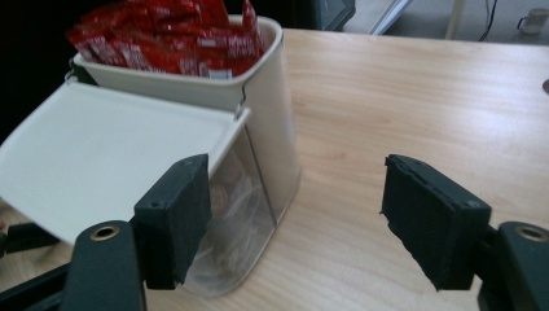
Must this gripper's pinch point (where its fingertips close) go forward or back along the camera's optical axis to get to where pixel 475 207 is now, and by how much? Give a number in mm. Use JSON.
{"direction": "back", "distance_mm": 46}

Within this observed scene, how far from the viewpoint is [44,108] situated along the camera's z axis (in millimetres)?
203

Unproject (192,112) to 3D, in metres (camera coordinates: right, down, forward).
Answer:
(-0.045, -0.024, 0.155)

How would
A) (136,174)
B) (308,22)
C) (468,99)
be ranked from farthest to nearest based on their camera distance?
1. (308,22)
2. (468,99)
3. (136,174)

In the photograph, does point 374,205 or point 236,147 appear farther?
point 374,205

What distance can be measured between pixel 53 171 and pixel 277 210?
14.8 cm

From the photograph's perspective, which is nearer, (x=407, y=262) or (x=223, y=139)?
(x=223, y=139)

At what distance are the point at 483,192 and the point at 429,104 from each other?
0.381 ft

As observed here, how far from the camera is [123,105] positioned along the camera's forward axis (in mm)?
178

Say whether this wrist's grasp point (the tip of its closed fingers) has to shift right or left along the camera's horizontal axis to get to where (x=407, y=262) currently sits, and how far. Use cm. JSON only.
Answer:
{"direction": "right", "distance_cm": 8.4}

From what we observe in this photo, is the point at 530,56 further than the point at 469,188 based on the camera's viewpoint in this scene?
Yes

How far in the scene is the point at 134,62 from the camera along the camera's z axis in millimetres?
175

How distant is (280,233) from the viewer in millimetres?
229

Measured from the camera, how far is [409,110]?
0.300 metres

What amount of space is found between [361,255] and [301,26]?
143.9 centimetres

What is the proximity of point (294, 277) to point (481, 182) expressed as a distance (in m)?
0.169

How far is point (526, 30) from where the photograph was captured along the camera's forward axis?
58.20 inches

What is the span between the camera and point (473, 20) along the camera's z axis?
165.5cm

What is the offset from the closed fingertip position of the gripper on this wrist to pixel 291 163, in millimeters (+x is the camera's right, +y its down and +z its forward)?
(6, 0, 114)

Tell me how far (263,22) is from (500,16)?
208.2 centimetres

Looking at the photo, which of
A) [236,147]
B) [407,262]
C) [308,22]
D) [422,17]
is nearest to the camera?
[236,147]

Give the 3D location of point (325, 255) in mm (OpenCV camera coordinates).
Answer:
(39, 75, 210)

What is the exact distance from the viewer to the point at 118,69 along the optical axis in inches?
7.03

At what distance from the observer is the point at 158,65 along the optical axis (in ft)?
0.536

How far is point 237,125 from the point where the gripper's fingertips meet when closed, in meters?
0.045

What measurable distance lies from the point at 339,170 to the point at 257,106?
13.5 cm

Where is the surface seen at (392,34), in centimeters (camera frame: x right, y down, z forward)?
(74.8, -75.9, 175.9)
